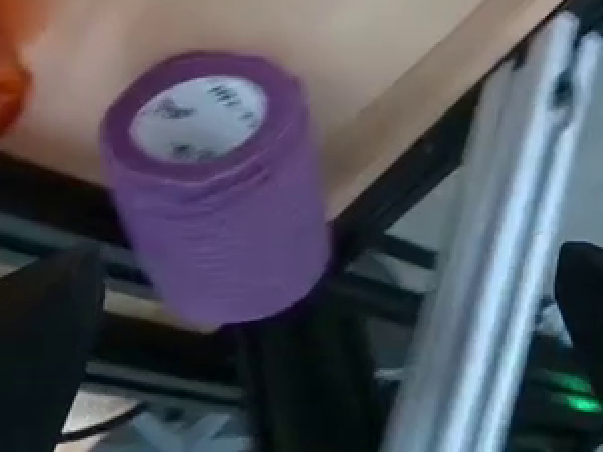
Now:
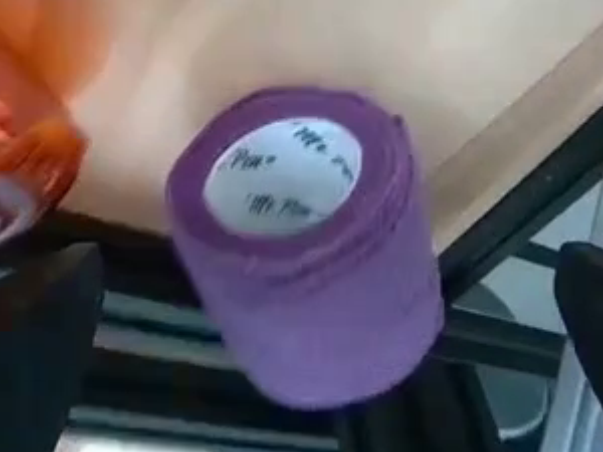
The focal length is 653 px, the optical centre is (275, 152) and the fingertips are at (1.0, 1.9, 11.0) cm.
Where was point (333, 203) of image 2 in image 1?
[239, 140]
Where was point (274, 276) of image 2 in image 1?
[185, 193]
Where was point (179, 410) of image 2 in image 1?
[115, 353]
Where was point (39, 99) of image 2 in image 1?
out of view
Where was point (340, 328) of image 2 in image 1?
[240, 244]
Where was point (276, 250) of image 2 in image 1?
[188, 173]
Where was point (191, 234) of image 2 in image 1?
[117, 157]
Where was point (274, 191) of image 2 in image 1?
[192, 141]
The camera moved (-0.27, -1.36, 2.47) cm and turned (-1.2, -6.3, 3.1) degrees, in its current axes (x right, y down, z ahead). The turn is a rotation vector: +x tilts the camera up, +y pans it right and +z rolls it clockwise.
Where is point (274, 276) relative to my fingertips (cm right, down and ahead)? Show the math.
Match in image 1: (185, 193)
Lens distortion: small
Without the rotation = (185, 193) rotated by (1.2, 6.3, -3.1) degrees = (259, 182)
Shift in y = 182 − 276 = -94 px
Pixels from centre = 182 − 152 = 30 px
Depth = (focal length × move down − pixels from centre × move ahead) ÷ shift = (653 × (-1.36) − 30 × 2.47) ÷ (-94) = (-888.08 − 74.1) ÷ (-94) = -962.18 ÷ (-94) = 10.2 cm
Right of the camera = (x − centre x) × depth ÷ focal length = (274 − 275) × 10.2 ÷ 653 = 0.0 cm
Down from the camera = (y − centre y) × depth ÷ focal length = (276 − 152) × 10.2 ÷ 653 = 1.9 cm
From the fingertips = (right, down, depth) − fingertips = (0.0, 1.9, 10.2) − (1.0, 1.9, 11.0) = (-1.0, 0.0, -0.8) cm
If I closed now, would that point be between the fingertips? yes
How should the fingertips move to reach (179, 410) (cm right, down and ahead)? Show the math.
Match in image 1: (115, 353)
Lens distortion: small
Without the rotation = (115, 353) rotated by (1.2, 6.3, -3.1) degrees = (200, 341)
Shift in y = 341 − 410 = -69 px
Pixels from centre = 341 − 152 = 189 px
Depth = (focal length × move down − pixels from centre × move ahead) ÷ shift = (653 × (-1.36) − 189 × 2.47) ÷ (-69) = (-888.08 − 466.83) ÷ (-69) = -1354.91 ÷ (-69) = 19.6 cm
Right of the camera = (x − centre x) × depth ÷ focal length = (179 − 275) × 19.6 ÷ 653 = -2.9 cm
Down from the camera = (y − centre y) × depth ÷ focal length = (410 − 152) × 19.6 ÷ 653 = 7.7 cm
From the fingertips = (right, down, depth) − fingertips = (-2.9, 7.7, 19.6) − (1.0, 1.9, 11.0) = (-3.9, 5.8, 8.6) cm
If I closed now, would that point be between the fingertips? no
